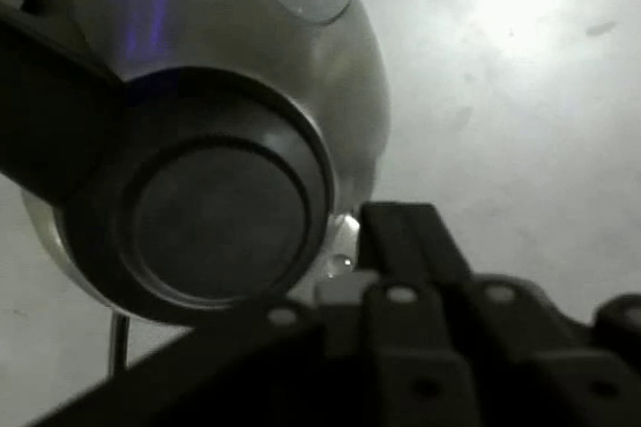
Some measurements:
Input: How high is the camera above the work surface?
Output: 46 cm
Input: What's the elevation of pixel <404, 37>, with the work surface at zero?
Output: 0 cm
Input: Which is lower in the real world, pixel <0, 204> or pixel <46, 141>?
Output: Pixel <0, 204>
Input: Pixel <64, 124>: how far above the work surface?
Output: 24 cm
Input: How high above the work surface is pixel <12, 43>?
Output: 24 cm
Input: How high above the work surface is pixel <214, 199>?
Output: 25 cm
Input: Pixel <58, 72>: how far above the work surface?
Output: 24 cm
